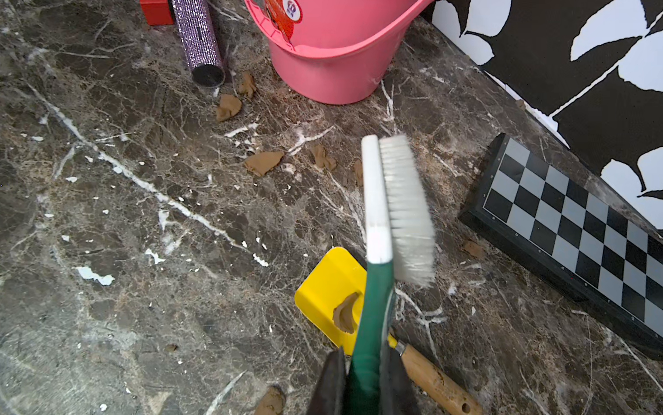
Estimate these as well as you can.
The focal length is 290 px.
Tell me the distance from the camera to the spot at (202,12). Report lengths in inches.
14.3 inches
What's the z-distance of the spot at (415,324) from the camera in inches?
11.9 inches
Which of the spot at (443,28) or the spot at (407,220) is the shorter distance from the camera?
The spot at (407,220)
